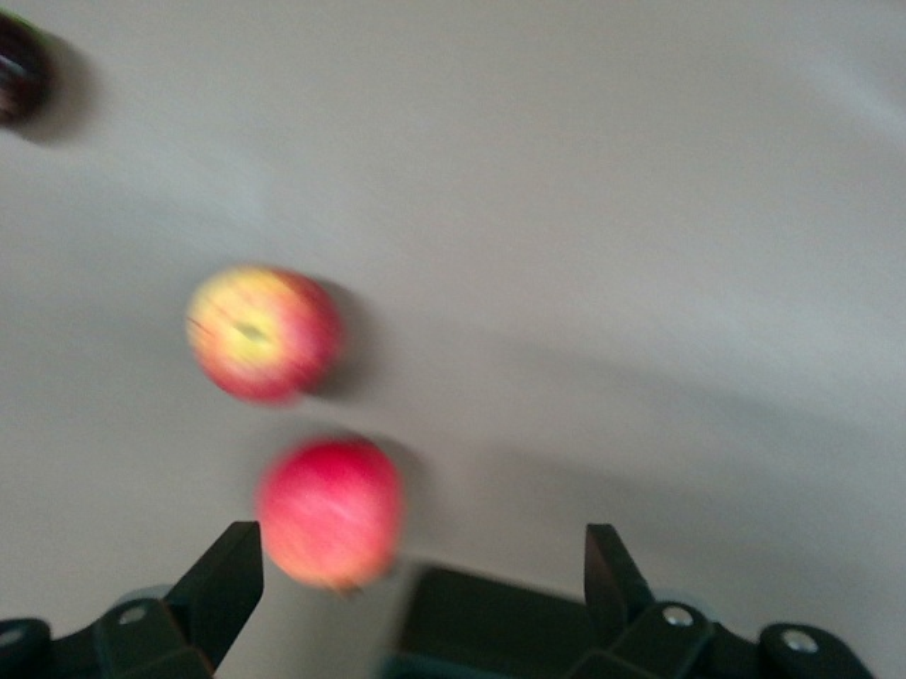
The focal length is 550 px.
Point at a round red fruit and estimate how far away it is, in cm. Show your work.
Location: (330, 509)
Edges: (330, 439), (330, 587)
Span in the image = 587 − 439 = 148 px
True span ≈ 7.6 cm
Distance from the camera = focal length × true span / span in the image = 550 × 7.6 / 148 = 28.2 cm
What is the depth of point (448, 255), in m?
0.320
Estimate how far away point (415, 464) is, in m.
0.335
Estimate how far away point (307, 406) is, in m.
0.334
